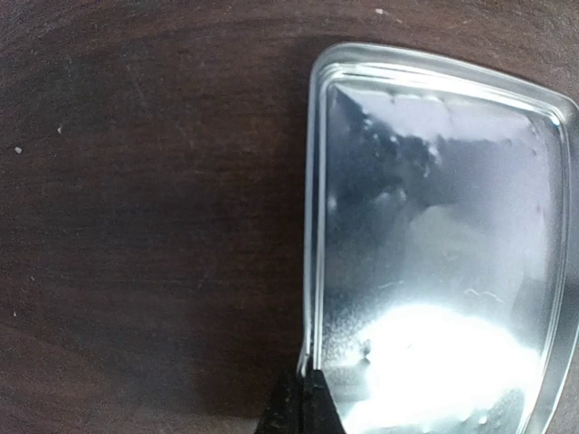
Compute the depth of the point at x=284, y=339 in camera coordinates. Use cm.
9.8 cm
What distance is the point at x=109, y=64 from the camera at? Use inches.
3.6 in
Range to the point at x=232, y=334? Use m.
0.097 m
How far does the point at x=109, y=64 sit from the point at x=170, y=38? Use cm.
2.6 cm
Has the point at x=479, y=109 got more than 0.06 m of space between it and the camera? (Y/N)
Y
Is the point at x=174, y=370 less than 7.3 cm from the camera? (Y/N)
N
